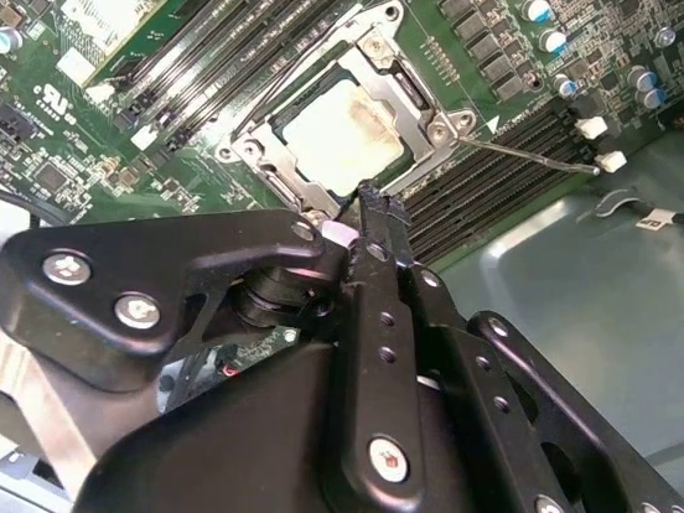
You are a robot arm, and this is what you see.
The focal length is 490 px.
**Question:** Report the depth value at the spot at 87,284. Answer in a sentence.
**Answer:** Seen from the camera, the spot at 87,284 lies at a depth of 6.8 centimetres.

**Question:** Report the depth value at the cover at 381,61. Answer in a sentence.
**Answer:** Seen from the camera, the cover at 381,61 lies at a depth of 20.0 centimetres.

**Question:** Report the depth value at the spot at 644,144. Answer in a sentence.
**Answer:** Seen from the camera, the spot at 644,144 lies at a depth of 22.3 centimetres.

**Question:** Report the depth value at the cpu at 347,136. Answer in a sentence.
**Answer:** Seen from the camera, the cpu at 347,136 lies at a depth of 21.2 centimetres.

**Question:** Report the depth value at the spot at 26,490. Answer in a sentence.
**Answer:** Seen from the camera, the spot at 26,490 lies at a depth of 23.6 centimetres.

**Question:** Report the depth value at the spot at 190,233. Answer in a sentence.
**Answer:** Seen from the camera, the spot at 190,233 lies at a depth of 9.0 centimetres.

